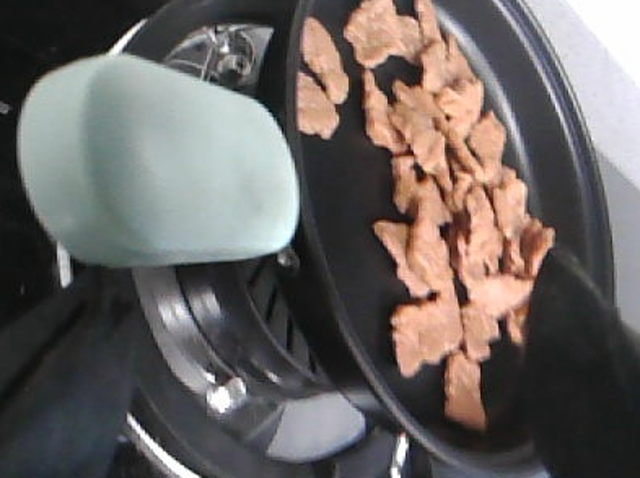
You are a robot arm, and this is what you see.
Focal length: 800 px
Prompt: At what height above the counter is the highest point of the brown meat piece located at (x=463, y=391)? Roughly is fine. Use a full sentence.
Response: Measured up from the counter, the highest point of the brown meat piece located at (x=463, y=391) is at 7cm.

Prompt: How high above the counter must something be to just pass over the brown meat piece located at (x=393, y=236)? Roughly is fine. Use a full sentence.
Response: The top of the brown meat piece located at (x=393, y=236) is 7cm above the counter.

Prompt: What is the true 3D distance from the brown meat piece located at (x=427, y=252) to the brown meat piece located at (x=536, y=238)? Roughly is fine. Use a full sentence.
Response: Measured in 3D, the distance from the brown meat piece located at (x=427, y=252) to the brown meat piece located at (x=536, y=238) is 6cm.

